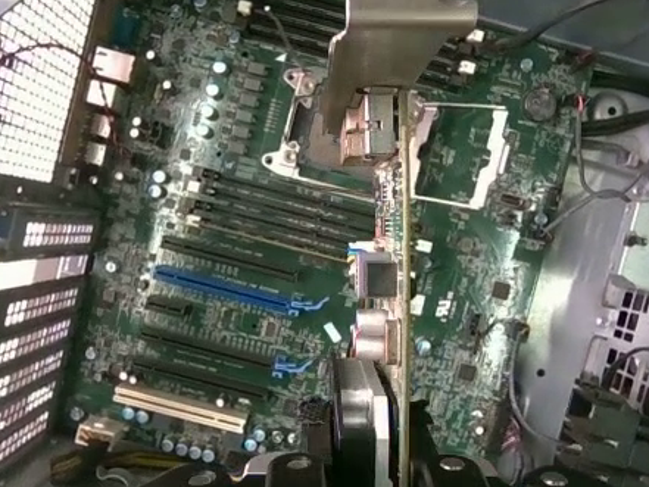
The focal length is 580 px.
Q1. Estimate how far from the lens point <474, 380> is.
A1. Around 383 millimeters.

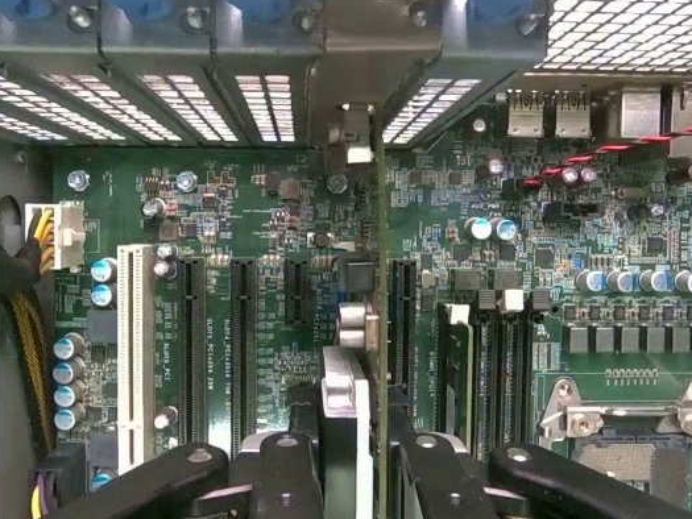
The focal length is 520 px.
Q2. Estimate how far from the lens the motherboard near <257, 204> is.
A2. Around 202 millimeters.

